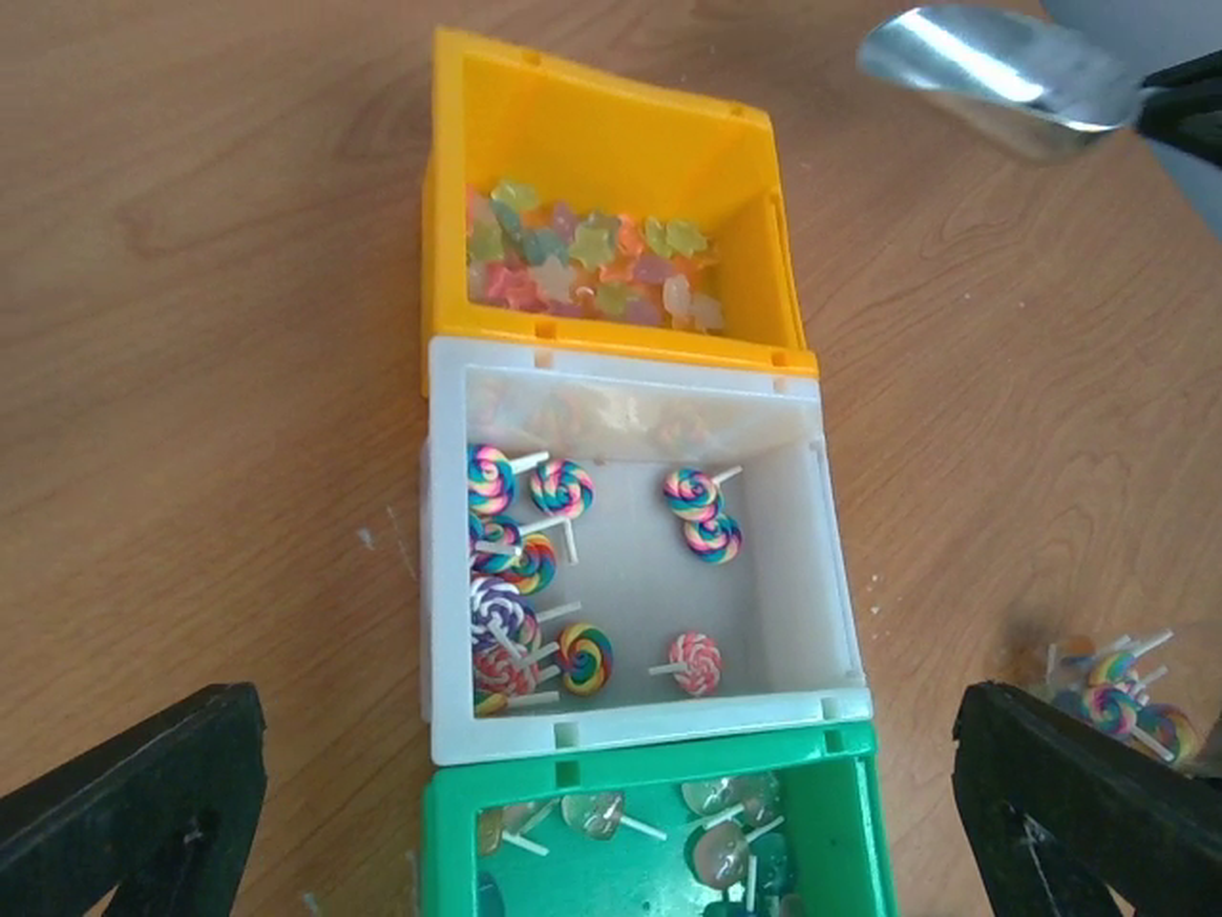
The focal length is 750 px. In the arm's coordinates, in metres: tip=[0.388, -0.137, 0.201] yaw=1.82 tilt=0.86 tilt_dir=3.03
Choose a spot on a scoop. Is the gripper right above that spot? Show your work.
Scoop: at (1045, 94)
Going straight down, the gripper lands at: (448, 733)
Gap right in the image ≈ 0.226 m
Gap up in the image ≈ 0.255 m
Image right, in the arm's axes = (cos(yaw), sin(yaw)) = (cos(1.82), sin(1.82)) = (-0.247, 0.969)
Image up, in the arm's axes = (-sin(yaw), cos(yaw)) = (-0.969, -0.247)
Move = gap right × image right + gap up × image up = 0.226 × (-0.247, 0.969) + 0.255 × (-0.969, -0.247) = (-0.303, 0.156) m
Target = tip + move = (0.388, -0.137) + (-0.303, 0.156) = (0.085, 0.019) m
Length of the move = √((-0.303)² + 0.156²) = 0.341 m
Lined up (within 0.02 m)? 0.341 ≥ 0.02, so no
